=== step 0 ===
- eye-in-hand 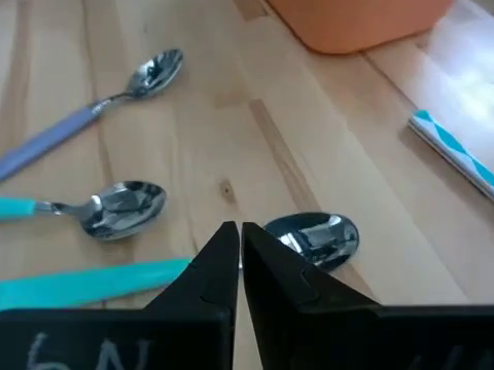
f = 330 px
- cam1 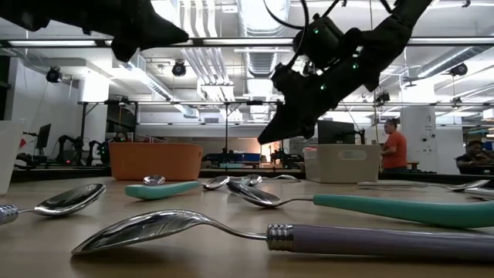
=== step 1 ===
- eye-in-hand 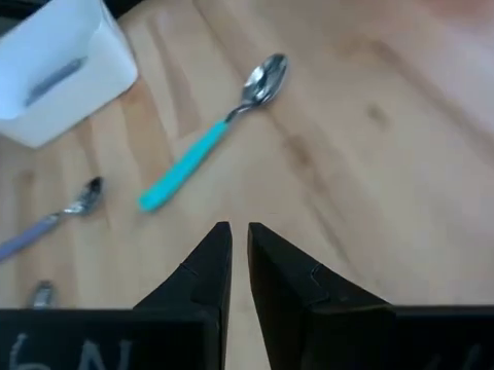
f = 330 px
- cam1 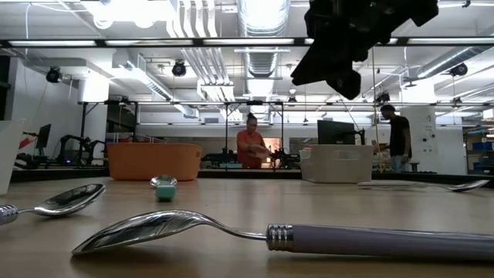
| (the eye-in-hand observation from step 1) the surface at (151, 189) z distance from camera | 302 mm. |
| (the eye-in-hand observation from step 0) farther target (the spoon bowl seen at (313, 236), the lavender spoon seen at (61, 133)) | The lavender spoon. |
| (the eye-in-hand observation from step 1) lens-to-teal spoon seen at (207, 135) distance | 312 mm. |
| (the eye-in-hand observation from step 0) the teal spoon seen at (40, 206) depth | 198 mm. |
